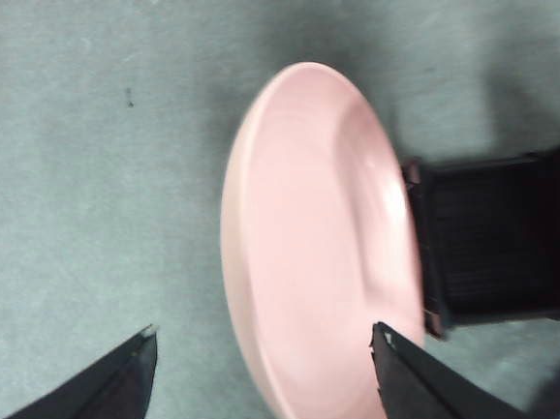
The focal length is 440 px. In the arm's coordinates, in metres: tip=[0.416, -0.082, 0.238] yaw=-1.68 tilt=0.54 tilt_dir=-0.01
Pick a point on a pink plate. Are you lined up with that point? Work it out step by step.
Pink plate: at (320, 254)
Spot straight below the gripper: (279, 326)
Offset right in the picture ≈ 0.023 m
Offset up in the picture ≈ 0.041 m
Picture right, in the arm's axes = (cos(yaw), sin(yaw)) = (cos(-1.68), sin(-1.68)) = (-0.109, -0.994)
Picture up, in the arm's axes = (-sin(yaw), cos(yaw)) = (0.994, -0.109)
Move = offset right · picture right + offset up · picture up = 0.023 · (-0.109, -0.994) + 0.041 · (0.994, -0.109) = (0.038, -0.027) m
Target = tip + move = (0.416, -0.082) + (0.038, -0.027) = (0.454, -0.109) m
Length of the move = √(0.038² + (-0.027)²) = 0.047 m
Lined up (within 0.02 m)? 0.047 ≥ 0.02, so no
